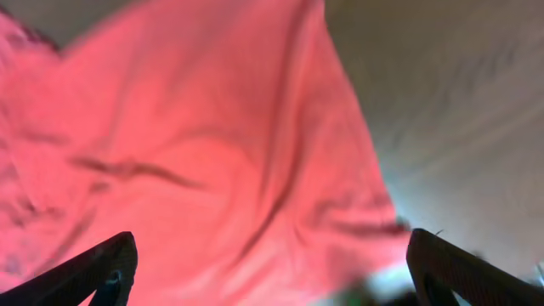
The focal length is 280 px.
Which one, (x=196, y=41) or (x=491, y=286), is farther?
(x=196, y=41)

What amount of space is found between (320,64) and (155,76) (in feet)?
0.679

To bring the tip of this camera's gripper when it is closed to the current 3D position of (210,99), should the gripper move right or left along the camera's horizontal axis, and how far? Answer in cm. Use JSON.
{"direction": "left", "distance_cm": 7.5}

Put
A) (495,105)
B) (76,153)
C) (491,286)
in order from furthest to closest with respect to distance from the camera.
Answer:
(76,153) > (495,105) > (491,286)

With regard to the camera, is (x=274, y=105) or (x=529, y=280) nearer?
(x=274, y=105)

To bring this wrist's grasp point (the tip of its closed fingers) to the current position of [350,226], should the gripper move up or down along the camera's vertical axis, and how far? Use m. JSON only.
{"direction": "down", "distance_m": 0.070}

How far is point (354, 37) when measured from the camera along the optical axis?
1.061 feet

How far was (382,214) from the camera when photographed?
37.7 cm

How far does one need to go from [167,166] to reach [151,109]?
0.079 metres

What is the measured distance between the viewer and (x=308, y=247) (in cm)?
39.7

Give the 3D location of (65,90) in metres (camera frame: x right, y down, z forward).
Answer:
(-0.269, -0.081, 0.360)

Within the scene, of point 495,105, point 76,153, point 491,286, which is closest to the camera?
point 491,286

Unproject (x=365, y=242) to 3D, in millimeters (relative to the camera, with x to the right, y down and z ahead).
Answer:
(137, 129, 390)

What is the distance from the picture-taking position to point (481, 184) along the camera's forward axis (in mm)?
358

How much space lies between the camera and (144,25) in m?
0.334

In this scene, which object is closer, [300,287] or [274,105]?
[274,105]

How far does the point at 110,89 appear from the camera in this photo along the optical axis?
35.6cm

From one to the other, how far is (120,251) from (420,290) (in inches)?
3.80

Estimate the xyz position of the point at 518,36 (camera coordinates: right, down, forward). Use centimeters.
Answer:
(28.3, -13.2, 31.2)

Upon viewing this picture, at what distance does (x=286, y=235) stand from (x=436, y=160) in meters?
0.223

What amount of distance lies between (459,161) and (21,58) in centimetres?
58.1

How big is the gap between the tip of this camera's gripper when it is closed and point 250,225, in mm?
308

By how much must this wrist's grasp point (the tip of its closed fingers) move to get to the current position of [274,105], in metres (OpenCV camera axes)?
(0.007, -0.093, 0.254)

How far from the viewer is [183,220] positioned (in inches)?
15.68

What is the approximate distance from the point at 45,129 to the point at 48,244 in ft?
0.603

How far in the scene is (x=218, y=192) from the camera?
0.384 meters

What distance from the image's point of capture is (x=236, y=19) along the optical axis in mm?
326
